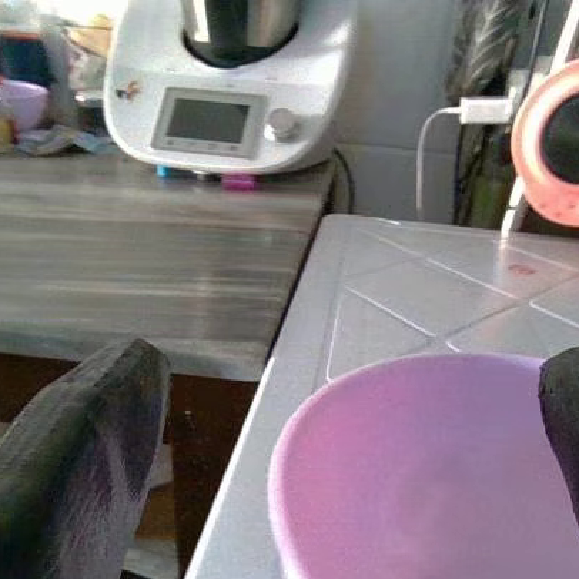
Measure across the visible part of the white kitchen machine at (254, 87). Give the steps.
Physical span ≈ 28.5 cm
Edge pixels: (104, 87), (342, 87)
Span in the image = 342 - 104 = 238 px
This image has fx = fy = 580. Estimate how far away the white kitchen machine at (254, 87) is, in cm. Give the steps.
Distance = focal length · physical span / span in the image = 580 · 28.5 / 238 = 69.5 cm
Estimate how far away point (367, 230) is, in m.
0.575
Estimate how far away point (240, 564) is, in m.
0.188
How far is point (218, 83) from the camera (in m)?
0.677
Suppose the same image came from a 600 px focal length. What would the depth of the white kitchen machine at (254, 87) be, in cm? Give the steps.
Distance = focal length · physical span / span in the image = 600 · 28.5 / 238 = 71.8 cm
